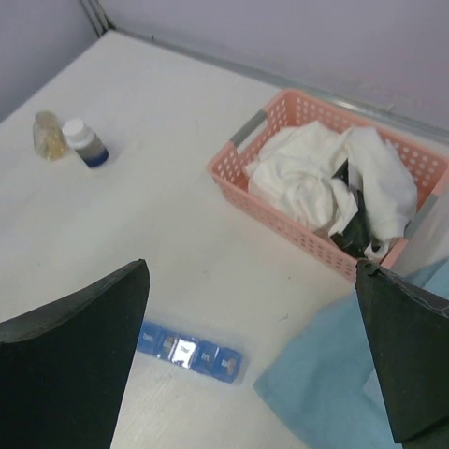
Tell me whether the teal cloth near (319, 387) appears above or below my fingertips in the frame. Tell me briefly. In the frame, the teal cloth near (319, 387) is below the fingertips.
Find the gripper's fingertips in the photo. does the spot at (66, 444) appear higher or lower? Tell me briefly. The spot at (66, 444) is lower in the photo.
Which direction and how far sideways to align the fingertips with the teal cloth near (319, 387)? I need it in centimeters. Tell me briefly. Roughly 7.9 cm right.
